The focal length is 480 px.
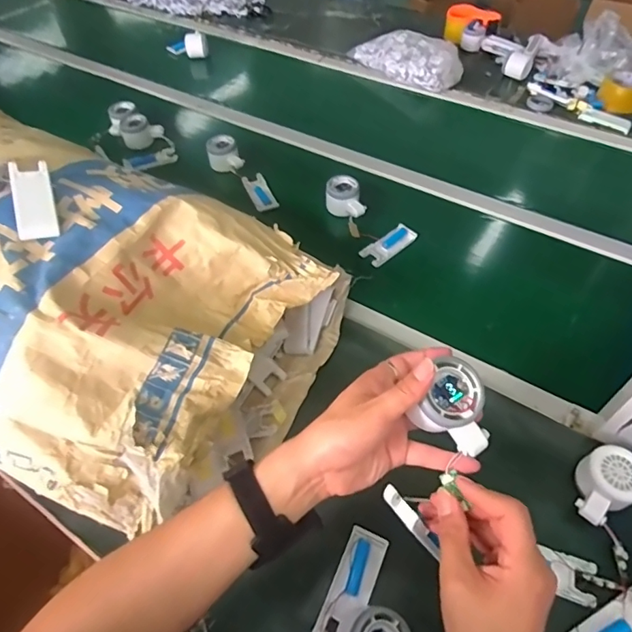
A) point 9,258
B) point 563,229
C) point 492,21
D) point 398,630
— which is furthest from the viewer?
point 492,21

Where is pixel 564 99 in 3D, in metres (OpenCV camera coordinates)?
(0.599, -0.527, 1.110)

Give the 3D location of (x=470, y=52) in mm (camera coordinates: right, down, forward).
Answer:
(441, -758, 1306)

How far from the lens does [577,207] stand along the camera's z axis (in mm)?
1215

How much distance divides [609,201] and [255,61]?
1.034 metres

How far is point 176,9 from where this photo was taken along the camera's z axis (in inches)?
60.36

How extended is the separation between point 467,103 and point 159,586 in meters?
1.158

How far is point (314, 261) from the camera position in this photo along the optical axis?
623mm

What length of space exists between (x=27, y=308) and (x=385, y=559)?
0.448 metres

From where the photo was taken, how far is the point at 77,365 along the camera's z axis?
1.586ft

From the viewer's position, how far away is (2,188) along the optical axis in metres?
0.561

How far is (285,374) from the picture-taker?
664 mm

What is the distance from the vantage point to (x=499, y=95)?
1.162 meters

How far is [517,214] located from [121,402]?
2.624 ft

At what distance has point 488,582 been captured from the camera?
35.1 centimetres

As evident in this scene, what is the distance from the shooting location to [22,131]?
72.1 centimetres

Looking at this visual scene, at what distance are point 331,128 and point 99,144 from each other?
2.488ft

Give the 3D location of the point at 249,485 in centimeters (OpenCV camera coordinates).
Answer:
(-5.3, 13.2, 39.6)

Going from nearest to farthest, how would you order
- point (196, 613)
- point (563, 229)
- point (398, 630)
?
point (196, 613)
point (398, 630)
point (563, 229)

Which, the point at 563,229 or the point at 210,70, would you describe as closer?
the point at 563,229

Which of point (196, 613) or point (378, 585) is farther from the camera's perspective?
point (378, 585)

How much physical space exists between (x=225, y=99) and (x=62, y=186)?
3.231ft

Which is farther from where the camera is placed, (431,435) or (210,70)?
(210,70)
